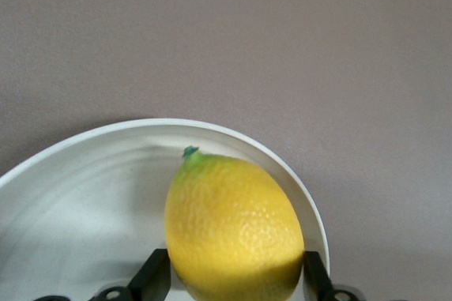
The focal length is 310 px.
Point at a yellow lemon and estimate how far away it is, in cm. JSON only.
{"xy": [234, 233], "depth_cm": 12.2}
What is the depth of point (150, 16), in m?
0.159
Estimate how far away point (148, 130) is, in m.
0.140
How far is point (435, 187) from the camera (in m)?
0.275
